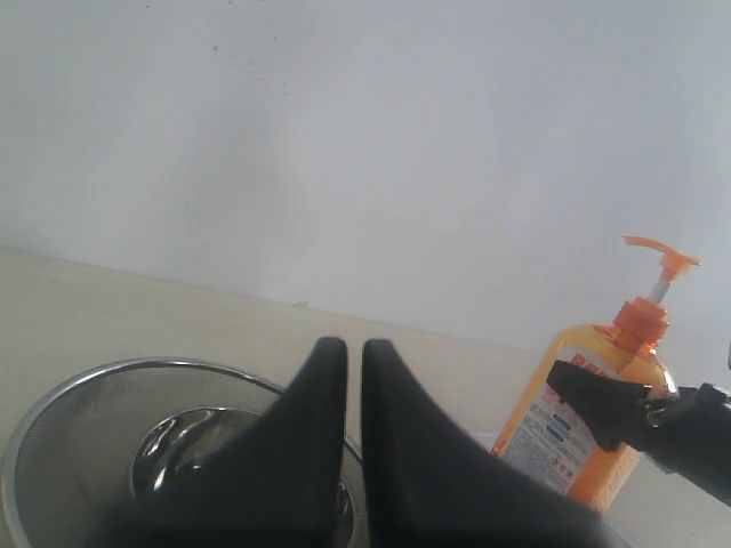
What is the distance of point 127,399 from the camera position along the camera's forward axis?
363mm

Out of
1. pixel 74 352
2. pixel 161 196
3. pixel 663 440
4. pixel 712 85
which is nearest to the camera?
pixel 663 440

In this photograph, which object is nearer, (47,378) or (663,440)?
(663,440)

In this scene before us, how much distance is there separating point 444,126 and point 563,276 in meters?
0.360

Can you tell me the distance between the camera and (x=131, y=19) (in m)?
0.528

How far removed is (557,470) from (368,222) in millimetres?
391

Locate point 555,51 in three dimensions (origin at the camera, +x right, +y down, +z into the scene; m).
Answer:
(0.234, -0.240, 0.694)

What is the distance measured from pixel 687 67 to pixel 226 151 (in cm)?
62.9

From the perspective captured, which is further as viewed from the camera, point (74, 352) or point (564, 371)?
point (74, 352)

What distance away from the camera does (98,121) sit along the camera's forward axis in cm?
56.1

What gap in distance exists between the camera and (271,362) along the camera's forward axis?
599mm

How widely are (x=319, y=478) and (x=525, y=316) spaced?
89.9 cm

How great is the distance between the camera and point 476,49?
2.154 feet

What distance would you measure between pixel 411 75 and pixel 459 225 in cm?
22.8

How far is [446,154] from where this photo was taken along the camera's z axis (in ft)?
2.348

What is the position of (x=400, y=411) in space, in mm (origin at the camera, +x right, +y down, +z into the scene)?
(5, 24, 84)

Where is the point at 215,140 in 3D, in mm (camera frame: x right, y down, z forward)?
(-161, -116, 609)

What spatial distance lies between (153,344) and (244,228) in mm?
184

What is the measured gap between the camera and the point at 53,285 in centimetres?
57.1

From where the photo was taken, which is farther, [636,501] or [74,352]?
[636,501]

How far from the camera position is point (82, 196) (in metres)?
0.590

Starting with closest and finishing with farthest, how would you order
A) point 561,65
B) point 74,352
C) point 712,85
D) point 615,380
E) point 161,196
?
point 615,380
point 74,352
point 161,196
point 561,65
point 712,85

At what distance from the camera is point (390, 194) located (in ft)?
2.358
